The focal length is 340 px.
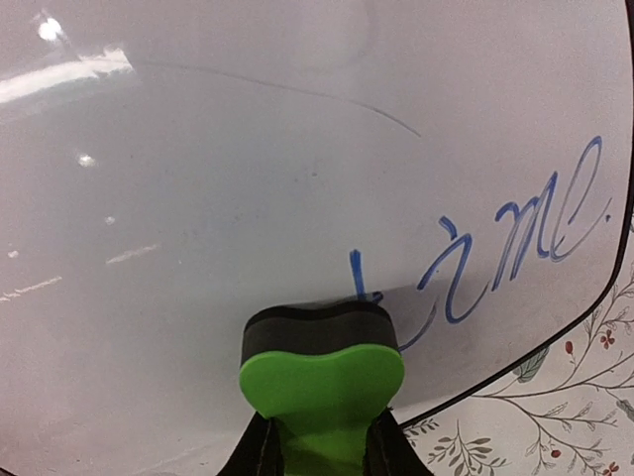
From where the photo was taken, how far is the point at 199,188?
0.219ft

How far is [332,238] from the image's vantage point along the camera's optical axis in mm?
79

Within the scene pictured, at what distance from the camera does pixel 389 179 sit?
7.3cm

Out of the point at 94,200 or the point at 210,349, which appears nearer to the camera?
the point at 94,200

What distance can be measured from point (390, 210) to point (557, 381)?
0.575ft

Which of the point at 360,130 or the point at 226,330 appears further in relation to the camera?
the point at 226,330

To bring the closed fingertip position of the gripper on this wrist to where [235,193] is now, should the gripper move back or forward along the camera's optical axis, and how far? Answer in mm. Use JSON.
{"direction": "back", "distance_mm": 24}

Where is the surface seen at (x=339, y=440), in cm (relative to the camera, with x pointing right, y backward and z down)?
(0.5, -7.9, 5.5)

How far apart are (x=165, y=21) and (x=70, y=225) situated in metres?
0.050

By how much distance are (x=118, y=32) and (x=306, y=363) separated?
0.251ft

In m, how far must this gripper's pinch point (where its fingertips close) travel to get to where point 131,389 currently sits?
0.065

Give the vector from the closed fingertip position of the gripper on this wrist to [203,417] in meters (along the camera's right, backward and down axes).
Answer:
(-0.043, -0.012, 0.013)

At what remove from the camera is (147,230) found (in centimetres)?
7.0

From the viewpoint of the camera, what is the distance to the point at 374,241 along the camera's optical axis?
8.1 centimetres

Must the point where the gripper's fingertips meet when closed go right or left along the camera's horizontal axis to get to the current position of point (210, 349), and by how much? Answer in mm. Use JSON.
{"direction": "left", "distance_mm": 32}

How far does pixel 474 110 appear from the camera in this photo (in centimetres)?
6.7

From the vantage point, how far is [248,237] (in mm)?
75

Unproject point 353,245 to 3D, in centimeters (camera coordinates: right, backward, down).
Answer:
(0.8, -8.1, 0.2)

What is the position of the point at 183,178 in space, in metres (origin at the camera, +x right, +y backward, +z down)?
(-0.028, -0.065, -0.012)

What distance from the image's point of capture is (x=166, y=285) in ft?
0.255

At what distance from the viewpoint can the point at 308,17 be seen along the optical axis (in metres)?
0.051

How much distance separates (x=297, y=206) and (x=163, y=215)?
3.0 cm

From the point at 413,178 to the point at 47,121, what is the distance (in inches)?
3.17

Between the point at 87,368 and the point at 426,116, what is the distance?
122 mm
